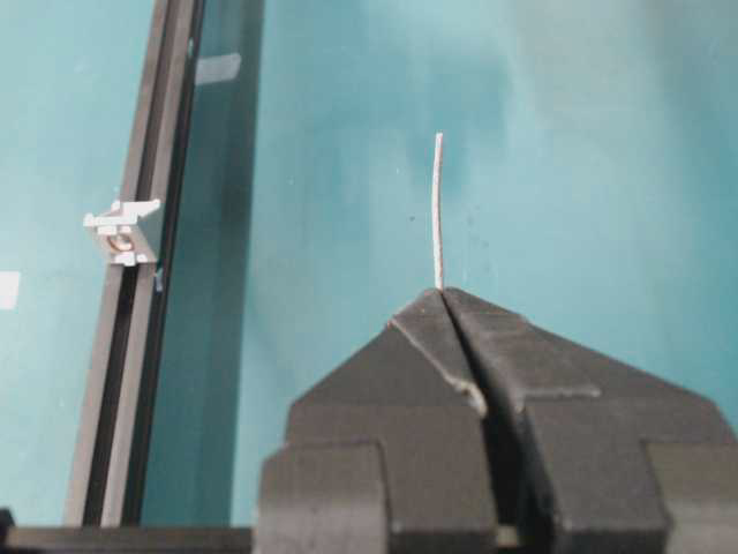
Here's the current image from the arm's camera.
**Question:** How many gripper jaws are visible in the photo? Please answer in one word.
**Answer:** Two

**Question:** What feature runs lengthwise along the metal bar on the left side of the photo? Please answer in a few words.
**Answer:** A long, dark groove

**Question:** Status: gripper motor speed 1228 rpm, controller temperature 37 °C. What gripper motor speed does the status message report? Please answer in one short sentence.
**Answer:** The reported gripper motor speed is 1228 rpm.

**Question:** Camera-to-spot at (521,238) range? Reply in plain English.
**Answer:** Seen from the camera, the spot at (521,238) lies at a depth of 0.335 m.

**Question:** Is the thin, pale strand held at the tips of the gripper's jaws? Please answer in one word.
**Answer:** Yes

